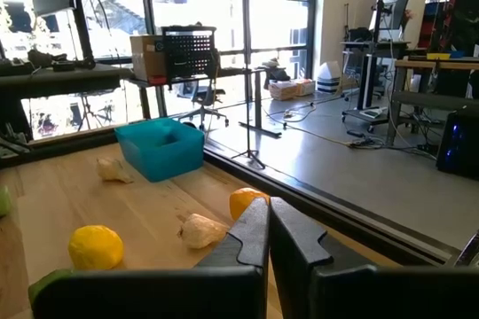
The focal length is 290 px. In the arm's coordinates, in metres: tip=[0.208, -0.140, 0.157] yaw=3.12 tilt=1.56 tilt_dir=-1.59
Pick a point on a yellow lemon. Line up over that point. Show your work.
Yellow lemon: pixel (96, 244)
Spot straight below the gripper: below the picture
Error right in the picture: about -0.170 m
Error up in the picture: about 0.150 m
Picture right, in the arm's axes = (cos(yaw), sin(yaw)) = (cos(3.12), sin(3.12)) = (-1.000, 0.022)
Picture up, in the arm's axes = (-sin(yaw), cos(yaw)) = (-0.022, -1.000)
Move = error right * picture right + error up * picture up = -0.170 * (-1.000, 0.022) + 0.150 * (-0.022, -1.000) = (0.167, -0.154) m
Goal = tip + move = (0.208, -0.140) + (0.167, -0.154) = (0.375, -0.294) m
Distance to move = sqrt(0.167^2 + (-0.154)^2) = 0.227 m
Lined up already (within 0.02 m)? 0.227 >= 0.02, so no
